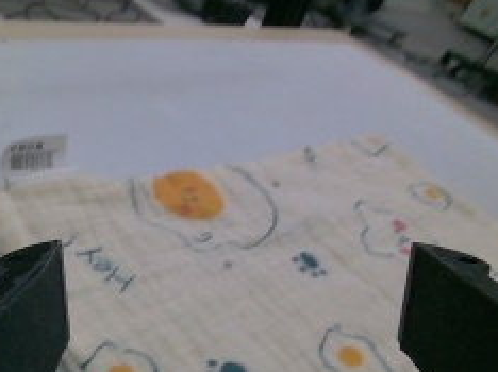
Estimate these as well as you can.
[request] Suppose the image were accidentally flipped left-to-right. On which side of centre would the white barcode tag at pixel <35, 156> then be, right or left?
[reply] right
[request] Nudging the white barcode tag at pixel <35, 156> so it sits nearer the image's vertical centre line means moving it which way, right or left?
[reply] right
